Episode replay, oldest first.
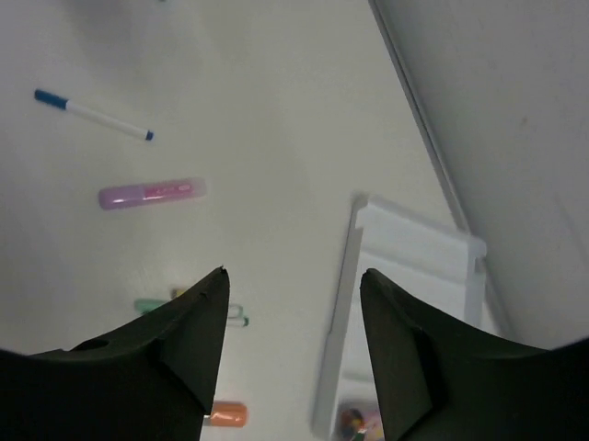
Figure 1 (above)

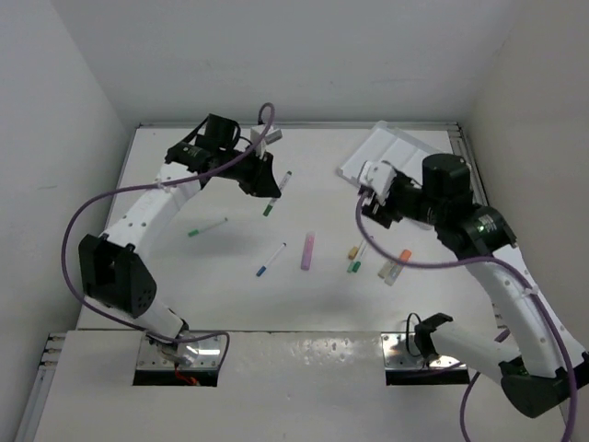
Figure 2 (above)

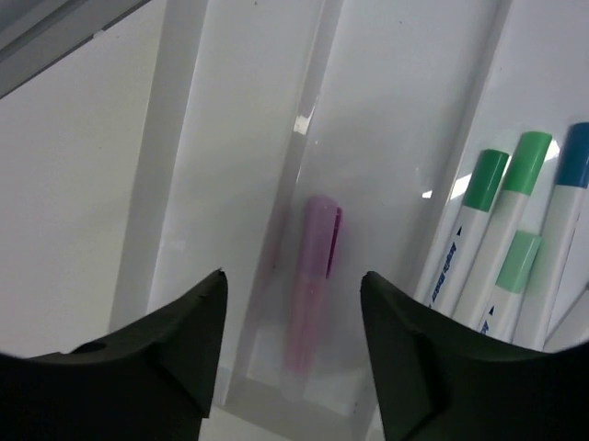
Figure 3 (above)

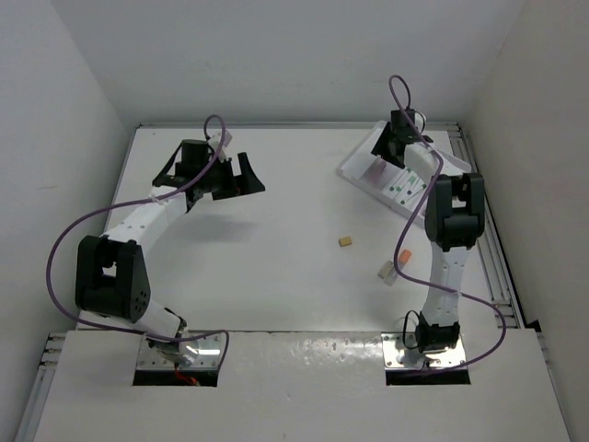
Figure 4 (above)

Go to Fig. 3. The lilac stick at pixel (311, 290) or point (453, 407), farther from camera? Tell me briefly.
Farther: the lilac stick at pixel (311, 290)
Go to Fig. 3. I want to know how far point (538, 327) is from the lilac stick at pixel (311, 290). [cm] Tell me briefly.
I get 12.0 centimeters.
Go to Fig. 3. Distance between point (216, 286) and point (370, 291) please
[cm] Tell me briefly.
It comes to 5.4 centimeters.
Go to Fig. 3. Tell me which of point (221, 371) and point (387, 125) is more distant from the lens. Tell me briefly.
Point (221, 371) is further away.
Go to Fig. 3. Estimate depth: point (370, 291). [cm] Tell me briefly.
I'd say 12.7 centimeters.
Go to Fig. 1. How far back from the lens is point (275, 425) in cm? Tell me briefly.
I'd estimate 44.6 centimeters.
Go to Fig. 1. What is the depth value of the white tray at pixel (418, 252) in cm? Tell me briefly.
60.0 centimeters from the camera.
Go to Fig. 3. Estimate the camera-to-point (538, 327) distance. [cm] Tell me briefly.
Maybe 18.3 centimeters.
